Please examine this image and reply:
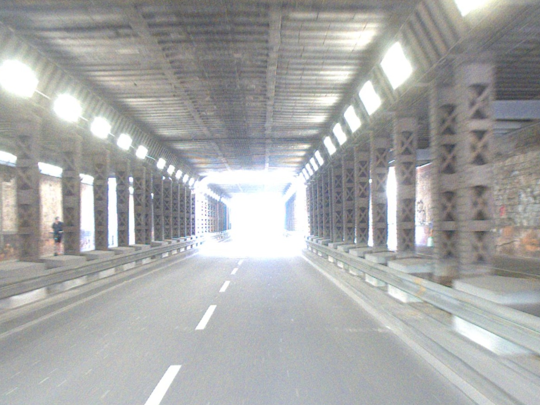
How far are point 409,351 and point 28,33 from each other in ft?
27.7

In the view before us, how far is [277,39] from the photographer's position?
546 inches

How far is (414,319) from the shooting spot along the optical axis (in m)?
10.7

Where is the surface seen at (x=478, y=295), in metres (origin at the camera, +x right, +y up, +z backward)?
(2.40, -1.02, -8.55)

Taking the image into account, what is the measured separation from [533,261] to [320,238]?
14.4 meters

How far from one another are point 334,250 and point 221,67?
10631 millimetres

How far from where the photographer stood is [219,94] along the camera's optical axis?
1993cm

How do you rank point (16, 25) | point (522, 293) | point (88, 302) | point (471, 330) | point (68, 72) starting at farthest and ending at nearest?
point (68, 72) > point (88, 302) > point (16, 25) > point (471, 330) > point (522, 293)

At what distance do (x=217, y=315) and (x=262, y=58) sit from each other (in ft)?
18.2

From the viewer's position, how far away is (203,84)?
18319 mm

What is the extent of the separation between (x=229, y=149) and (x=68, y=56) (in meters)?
19.7

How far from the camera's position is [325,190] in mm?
34267

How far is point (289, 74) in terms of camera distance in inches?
671

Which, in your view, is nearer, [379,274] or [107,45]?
[107,45]

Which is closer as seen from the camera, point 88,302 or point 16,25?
point 16,25

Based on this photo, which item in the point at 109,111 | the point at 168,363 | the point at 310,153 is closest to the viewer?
the point at 168,363

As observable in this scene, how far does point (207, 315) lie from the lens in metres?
12.5

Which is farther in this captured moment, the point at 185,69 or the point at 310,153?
the point at 310,153

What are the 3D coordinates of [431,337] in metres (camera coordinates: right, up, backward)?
(2.01, -1.61, -9.24)

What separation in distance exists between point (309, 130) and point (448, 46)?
15742 mm

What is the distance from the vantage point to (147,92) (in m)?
19.2

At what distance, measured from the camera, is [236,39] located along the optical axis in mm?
13896

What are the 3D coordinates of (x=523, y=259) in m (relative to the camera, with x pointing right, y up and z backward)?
(8.00, -1.73, -23.43)
